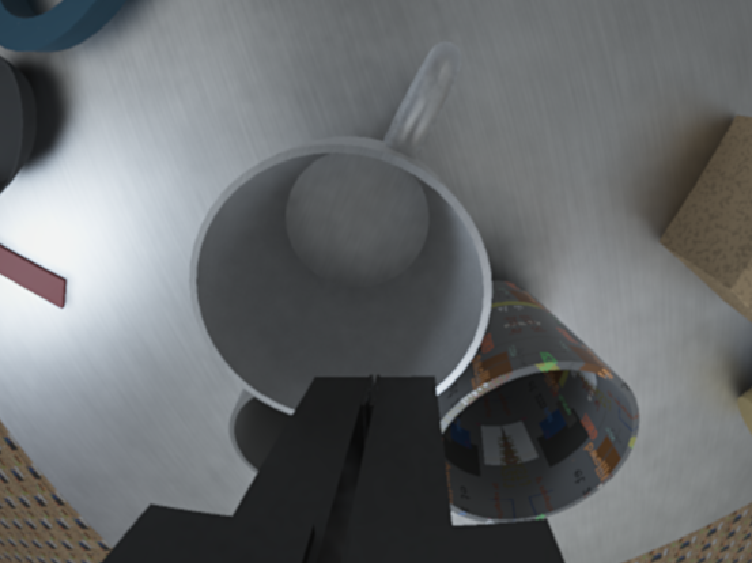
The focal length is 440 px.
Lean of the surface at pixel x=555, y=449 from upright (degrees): 7
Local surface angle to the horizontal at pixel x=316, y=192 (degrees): 0
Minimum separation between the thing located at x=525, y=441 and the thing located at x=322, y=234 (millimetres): 8
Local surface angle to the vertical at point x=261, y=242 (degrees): 7
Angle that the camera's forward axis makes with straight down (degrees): 23
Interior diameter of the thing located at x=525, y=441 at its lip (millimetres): 81
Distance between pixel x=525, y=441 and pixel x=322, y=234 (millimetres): 143
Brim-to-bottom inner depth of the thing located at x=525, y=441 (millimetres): 93
